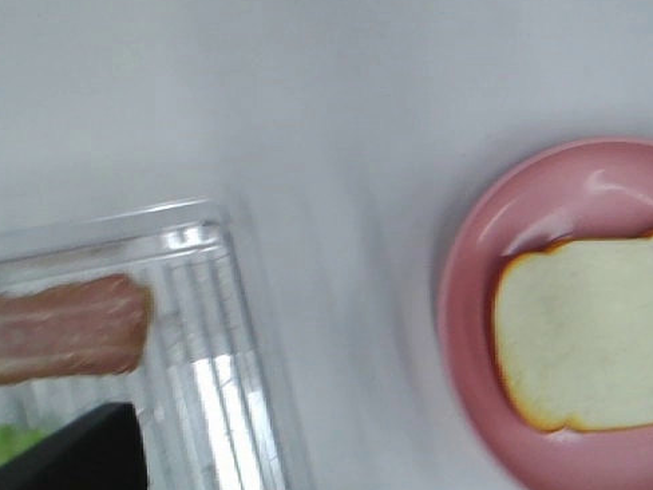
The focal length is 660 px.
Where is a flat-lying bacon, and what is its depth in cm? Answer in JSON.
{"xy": [71, 328], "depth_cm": 32.6}
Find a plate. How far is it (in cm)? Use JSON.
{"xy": [601, 188], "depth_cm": 37.2}
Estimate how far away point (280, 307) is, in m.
0.35
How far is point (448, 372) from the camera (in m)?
0.33
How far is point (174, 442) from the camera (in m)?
0.34
